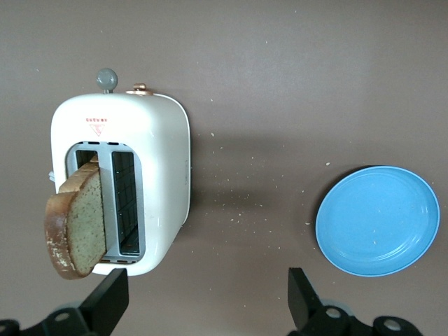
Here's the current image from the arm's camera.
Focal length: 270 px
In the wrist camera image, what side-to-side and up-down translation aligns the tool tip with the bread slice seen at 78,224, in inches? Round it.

Translate 5 inches to the left and 0 inches up.

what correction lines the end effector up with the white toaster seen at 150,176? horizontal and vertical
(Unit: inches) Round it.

Just 3 inches to the left and 2 inches up.

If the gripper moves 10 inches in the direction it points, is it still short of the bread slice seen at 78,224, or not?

No

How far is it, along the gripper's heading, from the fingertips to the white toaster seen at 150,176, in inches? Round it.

About 6 inches along the axis.

